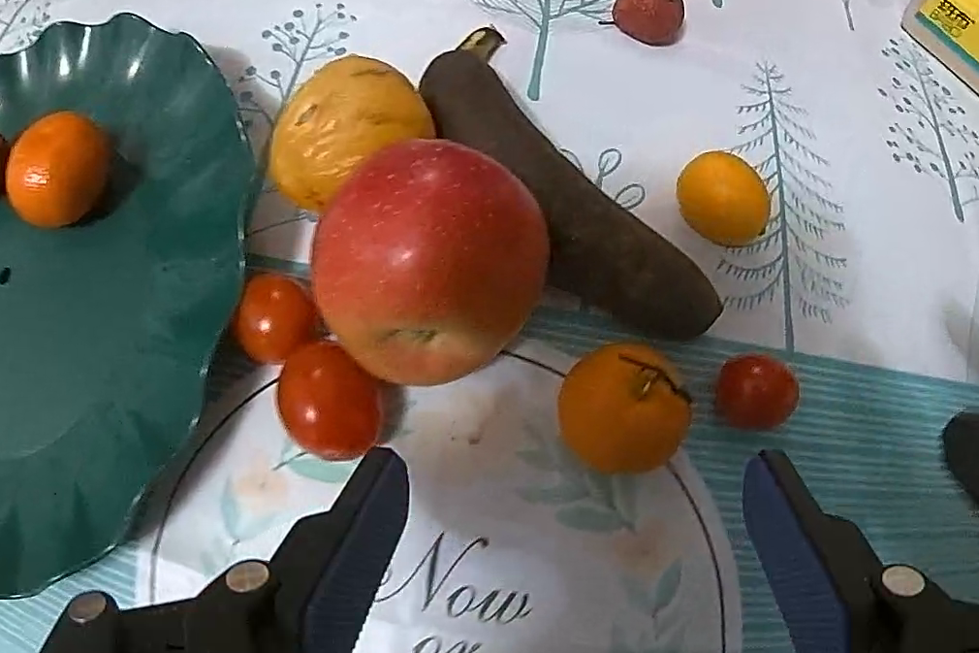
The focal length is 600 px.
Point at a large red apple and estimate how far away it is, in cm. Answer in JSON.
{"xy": [434, 243], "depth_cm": 13.7}
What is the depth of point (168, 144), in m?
0.188
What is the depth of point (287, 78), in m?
0.218
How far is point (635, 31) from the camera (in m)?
0.248
